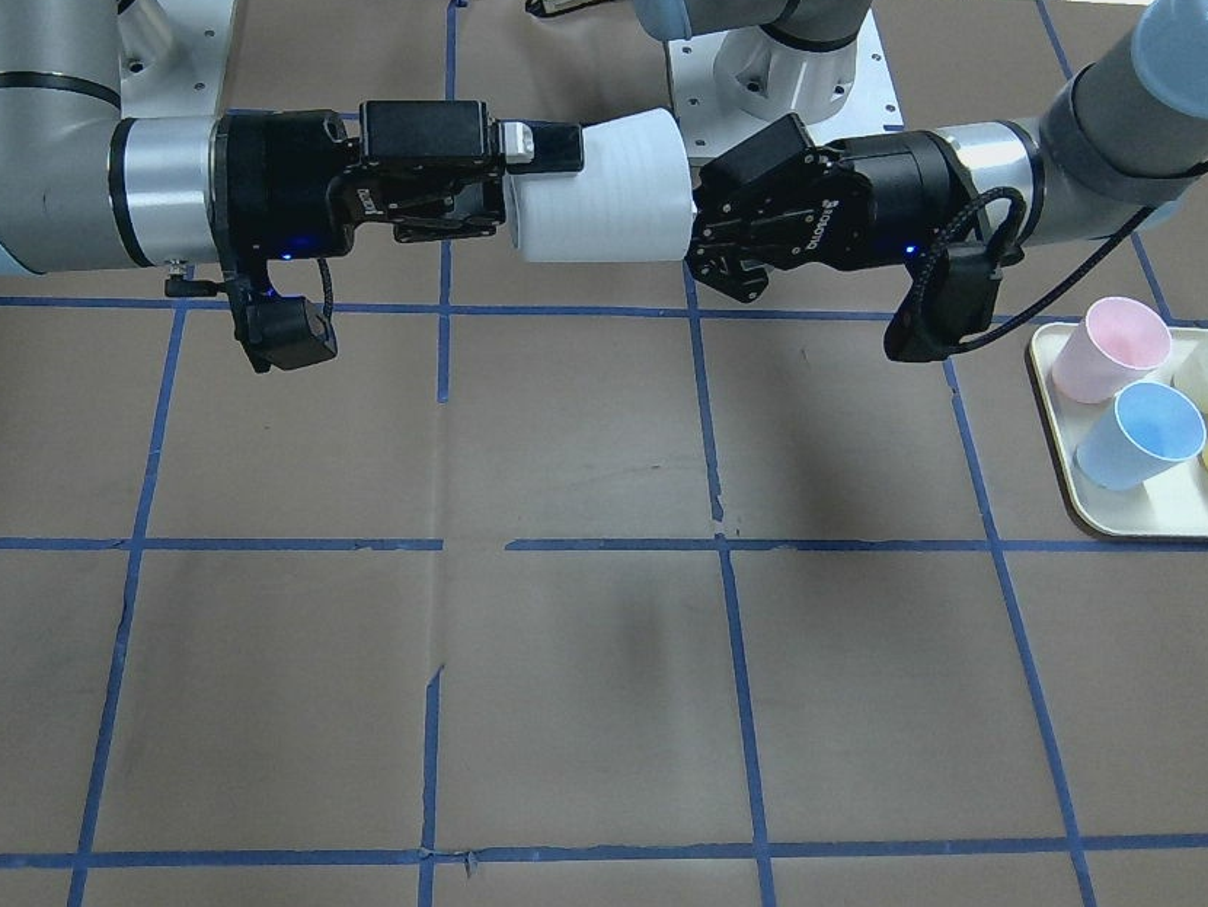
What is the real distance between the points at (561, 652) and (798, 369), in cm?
35.4
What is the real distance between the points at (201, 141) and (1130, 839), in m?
0.812
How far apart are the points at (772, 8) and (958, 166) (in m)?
0.470
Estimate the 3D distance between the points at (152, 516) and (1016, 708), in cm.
72.2
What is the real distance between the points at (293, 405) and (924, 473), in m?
0.569
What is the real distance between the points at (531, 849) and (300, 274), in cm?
55.6
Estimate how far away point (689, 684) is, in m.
0.804
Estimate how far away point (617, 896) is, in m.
0.724
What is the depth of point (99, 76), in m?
0.518
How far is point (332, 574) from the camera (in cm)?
83.5
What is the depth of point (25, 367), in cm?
91.8
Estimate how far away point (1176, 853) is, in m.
0.762
